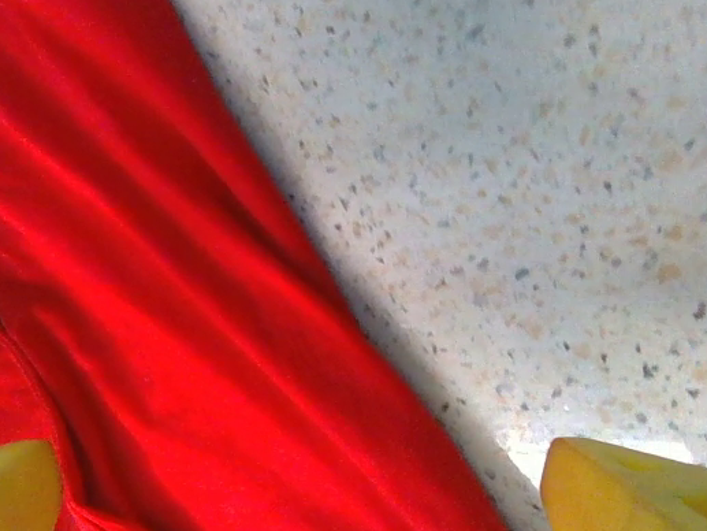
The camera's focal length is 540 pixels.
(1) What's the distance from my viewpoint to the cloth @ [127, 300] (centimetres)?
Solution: 19.2
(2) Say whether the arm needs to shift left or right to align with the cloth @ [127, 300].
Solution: left
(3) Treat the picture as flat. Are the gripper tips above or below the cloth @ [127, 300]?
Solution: below
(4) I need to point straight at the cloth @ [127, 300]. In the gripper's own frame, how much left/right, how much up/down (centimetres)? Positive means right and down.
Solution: -6.1, 2.3
